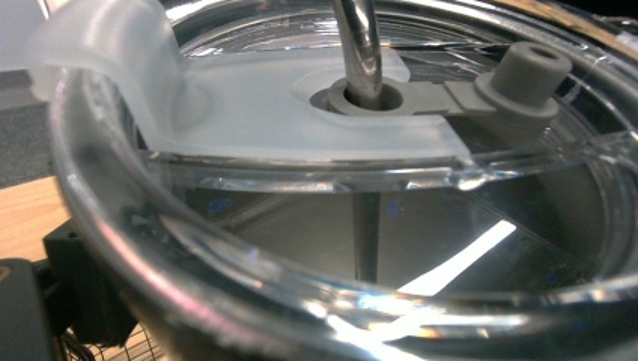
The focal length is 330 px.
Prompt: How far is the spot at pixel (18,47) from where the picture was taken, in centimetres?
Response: 125.8 cm

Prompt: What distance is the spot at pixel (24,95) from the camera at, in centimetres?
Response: 127.4 cm

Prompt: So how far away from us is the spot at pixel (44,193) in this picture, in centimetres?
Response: 28.6 cm

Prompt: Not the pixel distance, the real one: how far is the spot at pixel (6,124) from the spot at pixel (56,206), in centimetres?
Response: 126.5 cm

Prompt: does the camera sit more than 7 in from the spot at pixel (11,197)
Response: yes

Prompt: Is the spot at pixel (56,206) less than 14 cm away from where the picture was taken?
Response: no

